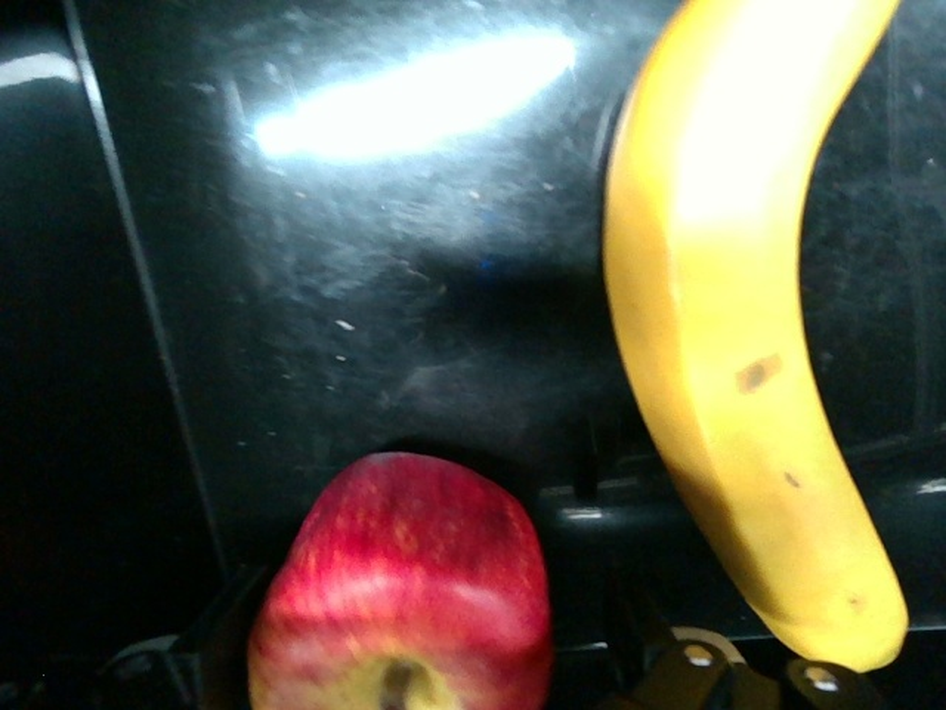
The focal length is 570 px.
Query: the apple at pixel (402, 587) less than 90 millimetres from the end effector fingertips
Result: Yep.
